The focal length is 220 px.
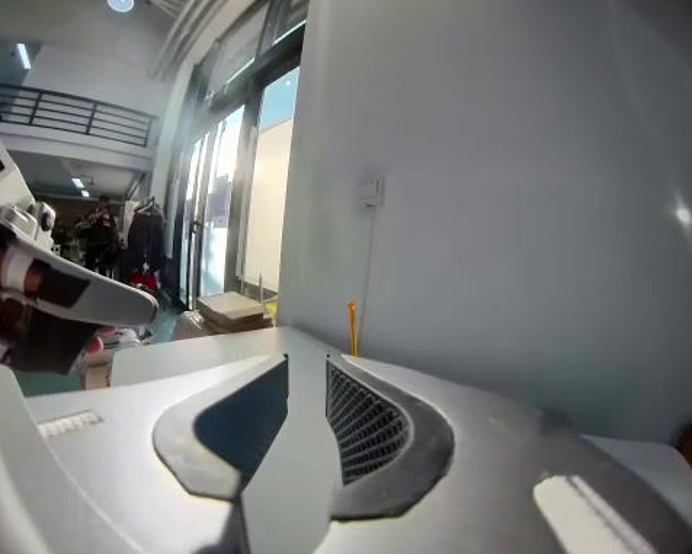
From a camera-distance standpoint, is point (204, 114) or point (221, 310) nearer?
point (221, 310)

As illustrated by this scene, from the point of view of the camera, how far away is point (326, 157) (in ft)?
2.415

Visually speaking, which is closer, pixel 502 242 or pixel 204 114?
pixel 502 242

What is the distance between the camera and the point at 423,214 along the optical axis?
1.891 ft

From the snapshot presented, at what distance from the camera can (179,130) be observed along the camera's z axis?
2576 mm

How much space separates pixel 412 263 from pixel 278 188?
1.111 meters

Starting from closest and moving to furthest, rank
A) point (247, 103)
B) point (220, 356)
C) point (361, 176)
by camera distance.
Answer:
point (220, 356) → point (361, 176) → point (247, 103)

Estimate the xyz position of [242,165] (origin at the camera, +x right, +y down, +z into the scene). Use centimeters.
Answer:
(-82.4, -89.9, 150.3)

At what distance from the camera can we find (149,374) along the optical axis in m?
0.368

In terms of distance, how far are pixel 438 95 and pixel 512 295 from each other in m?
0.577

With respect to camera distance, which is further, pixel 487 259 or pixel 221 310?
pixel 221 310

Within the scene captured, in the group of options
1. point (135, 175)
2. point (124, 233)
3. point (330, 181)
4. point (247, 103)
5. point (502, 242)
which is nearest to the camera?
point (502, 242)

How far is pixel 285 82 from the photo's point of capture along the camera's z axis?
129.9 centimetres

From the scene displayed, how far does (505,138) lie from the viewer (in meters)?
0.437

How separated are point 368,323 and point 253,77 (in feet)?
7.058

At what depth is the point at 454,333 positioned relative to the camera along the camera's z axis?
55.1 cm

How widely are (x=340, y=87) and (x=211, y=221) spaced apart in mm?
1741

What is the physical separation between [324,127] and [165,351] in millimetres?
926

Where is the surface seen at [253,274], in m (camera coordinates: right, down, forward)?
(-0.670, -0.013, 1.515)

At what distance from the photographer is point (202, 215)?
1939 millimetres

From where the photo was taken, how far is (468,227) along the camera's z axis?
51.7 cm

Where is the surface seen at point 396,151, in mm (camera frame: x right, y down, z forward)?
(160, -369, 598)

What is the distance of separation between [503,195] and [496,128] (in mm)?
178
